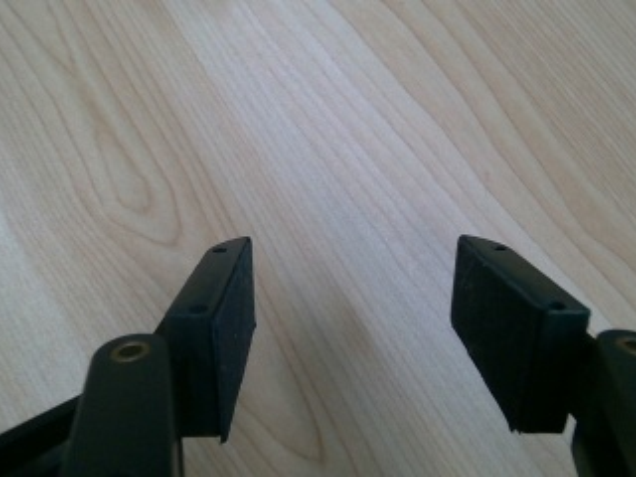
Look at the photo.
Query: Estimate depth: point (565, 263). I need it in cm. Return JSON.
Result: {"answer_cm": 15.4}
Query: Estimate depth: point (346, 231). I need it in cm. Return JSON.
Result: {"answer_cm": 14.2}
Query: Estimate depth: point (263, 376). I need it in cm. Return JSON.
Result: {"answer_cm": 12.7}
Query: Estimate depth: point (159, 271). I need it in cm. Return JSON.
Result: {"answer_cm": 12.9}
